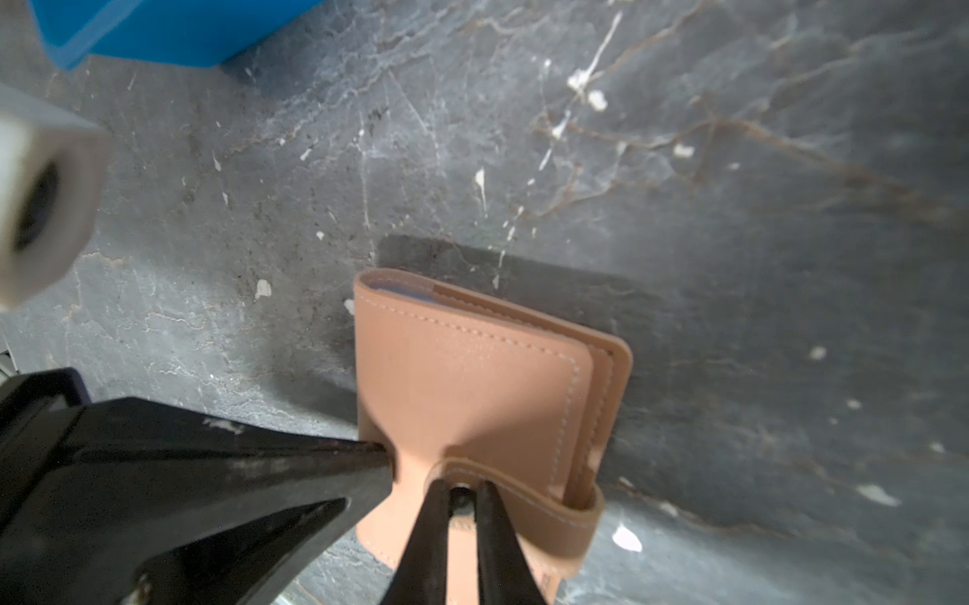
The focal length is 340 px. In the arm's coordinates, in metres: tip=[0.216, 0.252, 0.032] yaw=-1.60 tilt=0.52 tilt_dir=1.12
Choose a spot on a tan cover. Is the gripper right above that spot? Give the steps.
Tan cover: pixel (489, 385)
Going straight down, the gripper lands at: (460, 497)
Error right in the picture ~ 0.006 m
Error up in the picture ~ 0.032 m
Picture right, in the arm's axes = (cos(yaw), sin(yaw)) = (cos(-1.60), sin(-1.60)) = (-0.029, -1.000)
Picture up, in the arm's axes = (-sin(yaw), cos(yaw)) = (1.000, -0.029)
Move = error right * picture right + error up * picture up = 0.006 * (-0.029, -1.000) + 0.032 * (1.000, -0.029) = (0.032, -0.007) m
Target = tip + move = (0.216, 0.252) + (0.032, -0.007) = (0.248, 0.245) m
Length of the move = sqrt(0.032**2 + (-0.007)**2) = 0.033 m
Lined up (within 0.02 m)? 0.033 >= 0.02, so no
